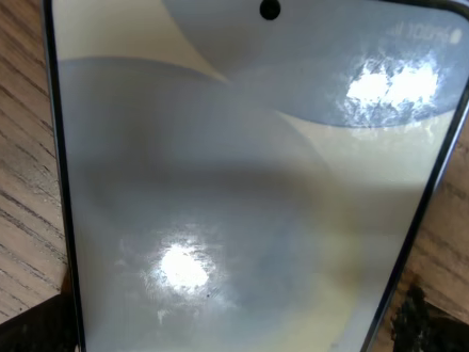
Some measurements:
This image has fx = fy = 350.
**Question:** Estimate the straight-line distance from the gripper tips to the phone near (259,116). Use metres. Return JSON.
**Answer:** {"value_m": 0.055}

